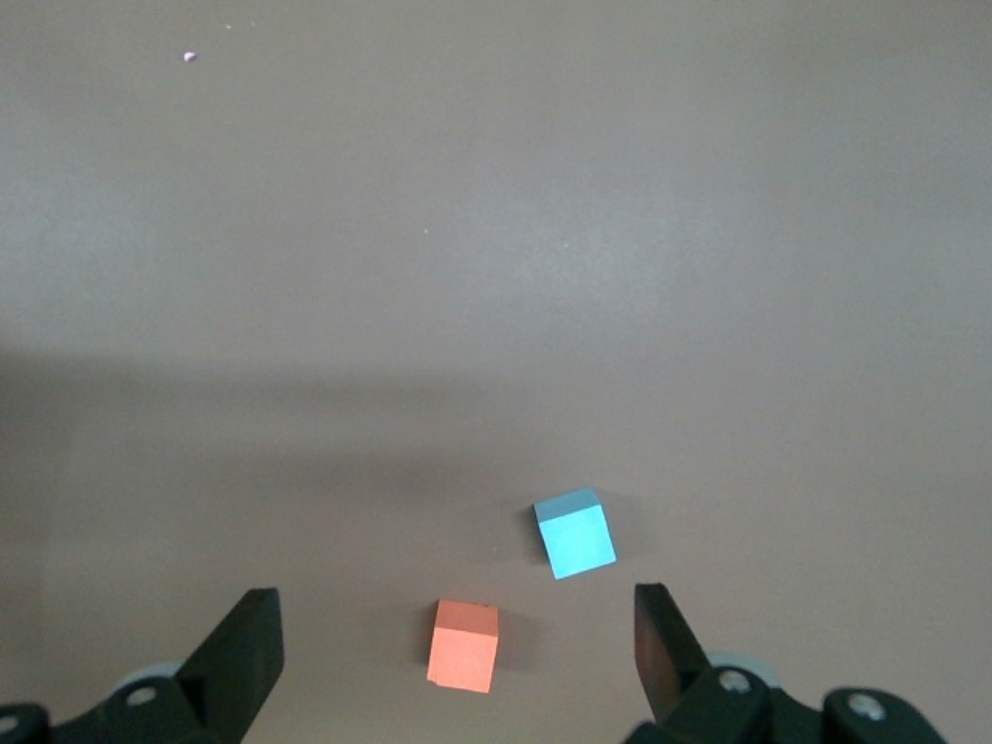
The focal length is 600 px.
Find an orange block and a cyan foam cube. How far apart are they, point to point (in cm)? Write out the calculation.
Orange block: at (467, 628), depth ≈ 57.9 cm
Cyan foam cube: at (574, 526), depth ≈ 55.9 cm
Offset in the image plane ≈ 14.5 cm
Depth offset = 57.9 − 55.9 = 2.0 cm
Straight-line distance = √(offset in the image plane² + depth offset²) = √(14.5² + 2.0²) = 14.6 cm
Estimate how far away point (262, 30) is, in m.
0.554
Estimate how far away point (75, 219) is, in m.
0.569
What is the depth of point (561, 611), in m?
0.627
